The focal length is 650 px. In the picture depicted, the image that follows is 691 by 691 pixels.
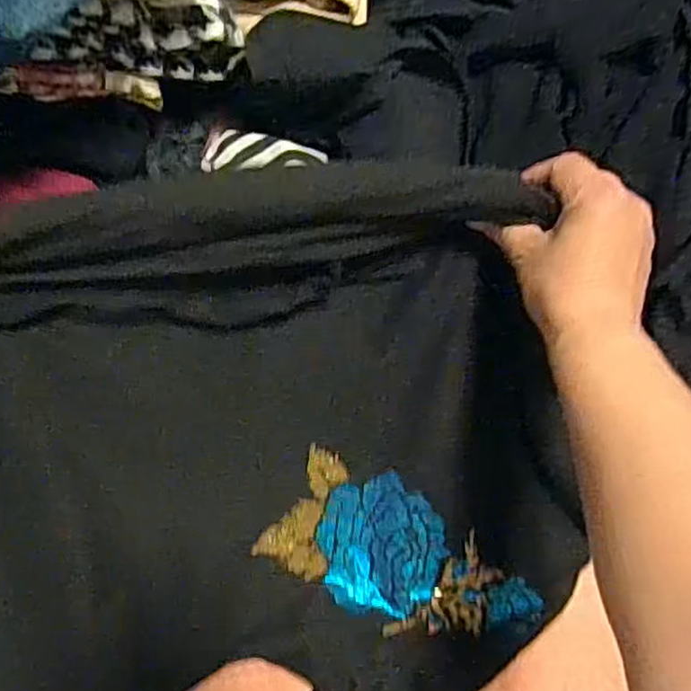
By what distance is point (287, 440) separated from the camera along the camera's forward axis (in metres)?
0.509

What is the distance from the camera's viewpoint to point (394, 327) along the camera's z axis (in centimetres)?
50.1

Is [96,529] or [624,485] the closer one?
[624,485]

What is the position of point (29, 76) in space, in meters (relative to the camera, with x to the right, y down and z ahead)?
(-0.197, -0.160, 0.417)

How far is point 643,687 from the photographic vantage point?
283 mm

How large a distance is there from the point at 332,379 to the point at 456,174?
0.507 ft

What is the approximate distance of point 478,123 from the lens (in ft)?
1.868

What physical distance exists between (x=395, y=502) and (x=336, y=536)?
2.17 inches

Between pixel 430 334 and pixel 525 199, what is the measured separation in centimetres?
10.2

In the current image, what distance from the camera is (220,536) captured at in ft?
1.640

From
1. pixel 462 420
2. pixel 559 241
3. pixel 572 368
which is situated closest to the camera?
pixel 572 368

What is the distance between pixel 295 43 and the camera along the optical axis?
0.564m

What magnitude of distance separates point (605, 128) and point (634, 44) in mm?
54

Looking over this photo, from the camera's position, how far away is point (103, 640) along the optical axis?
0.463 m

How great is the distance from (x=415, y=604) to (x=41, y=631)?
0.307 meters

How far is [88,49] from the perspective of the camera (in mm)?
426

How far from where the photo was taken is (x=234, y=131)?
547 millimetres

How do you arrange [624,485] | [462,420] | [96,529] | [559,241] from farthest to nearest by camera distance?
[462,420] → [96,529] → [559,241] → [624,485]

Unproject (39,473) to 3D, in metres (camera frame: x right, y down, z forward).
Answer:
(-0.238, 0.099, 0.465)

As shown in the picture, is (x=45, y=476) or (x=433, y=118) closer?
(x=45, y=476)

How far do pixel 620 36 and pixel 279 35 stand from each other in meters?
0.241

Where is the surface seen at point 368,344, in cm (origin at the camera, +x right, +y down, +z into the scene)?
(1.3, 0.6, 50.3)

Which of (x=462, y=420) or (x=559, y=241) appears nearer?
(x=559, y=241)
